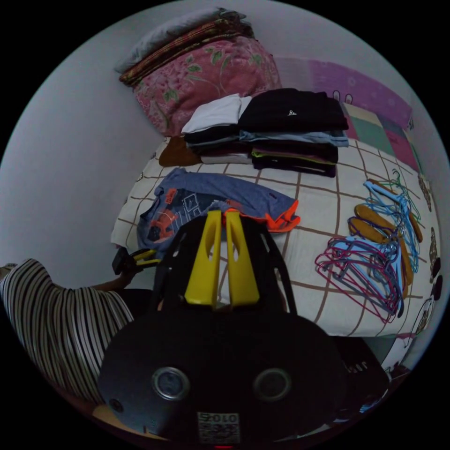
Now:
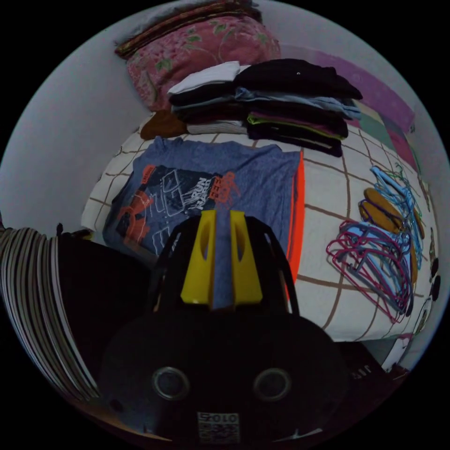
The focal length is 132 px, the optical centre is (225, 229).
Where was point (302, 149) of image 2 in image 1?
[299, 174]
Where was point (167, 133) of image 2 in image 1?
[184, 163]
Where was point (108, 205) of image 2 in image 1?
[137, 225]
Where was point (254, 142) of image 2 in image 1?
[259, 171]
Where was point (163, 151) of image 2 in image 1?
[182, 178]
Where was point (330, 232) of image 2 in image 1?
[319, 247]
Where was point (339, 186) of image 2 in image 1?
[330, 207]
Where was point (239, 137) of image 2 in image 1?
[246, 167]
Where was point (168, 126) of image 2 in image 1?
[184, 155]
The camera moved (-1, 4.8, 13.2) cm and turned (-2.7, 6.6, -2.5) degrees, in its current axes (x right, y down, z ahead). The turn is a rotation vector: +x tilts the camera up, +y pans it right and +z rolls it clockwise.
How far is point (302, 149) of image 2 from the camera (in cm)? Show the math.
Match in image 1: (299, 174)
Lens distortion: too large to triangulate
Depth ≈ 39.2 cm
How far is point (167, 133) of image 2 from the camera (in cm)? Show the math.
Match in image 1: (184, 163)
Lens distortion: too large to triangulate
Depth ≈ 56.6 cm
